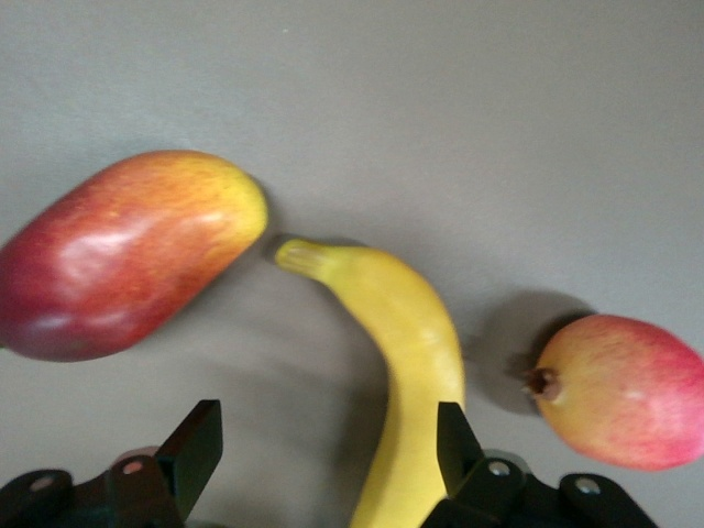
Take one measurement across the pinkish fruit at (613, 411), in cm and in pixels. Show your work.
True span ≈ 7.0 cm
Edge pixels: (613, 316), (613, 464)
Span in pixels = 464 - 316 = 148 px
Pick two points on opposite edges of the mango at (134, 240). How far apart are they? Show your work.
True span ≈ 11.3 cm
Edge pixels: (7, 347), (228, 163)
Span in pixels = sqrt((228 - 7)^2 + (347 - 163)^2) = 288 px
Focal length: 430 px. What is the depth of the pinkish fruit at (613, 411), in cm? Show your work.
Distance = focal length * true span / span in pixels = 430 * 7.0 / 148 = 20.3 cm
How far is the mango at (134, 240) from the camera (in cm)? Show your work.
Distance = focal length * true span / span in pixels = 430 * 11.3 / 288 = 16.9 cm
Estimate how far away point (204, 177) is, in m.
0.170
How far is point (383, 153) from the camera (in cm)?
22.4
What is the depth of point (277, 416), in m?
0.232
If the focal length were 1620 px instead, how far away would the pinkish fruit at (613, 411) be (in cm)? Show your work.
Distance = focal length * true span / span in pixels = 1620 * 7.0 / 148 = 76.6 cm
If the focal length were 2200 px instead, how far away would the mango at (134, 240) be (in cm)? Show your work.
Distance = focal length * true span / span in pixels = 2200 * 11.3 / 288 = 86.3 cm
